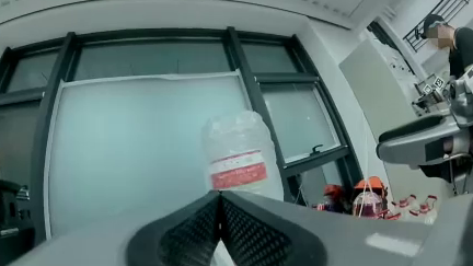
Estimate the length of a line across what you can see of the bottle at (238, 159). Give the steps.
Real span ≈ 25.0 cm
Edges: (207, 166), (275, 152)
Apparent span = √((275 - 207)² + (166 - 152)²) = 69 px
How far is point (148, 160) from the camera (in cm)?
105.7
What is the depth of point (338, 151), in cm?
132.7
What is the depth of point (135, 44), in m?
1.566
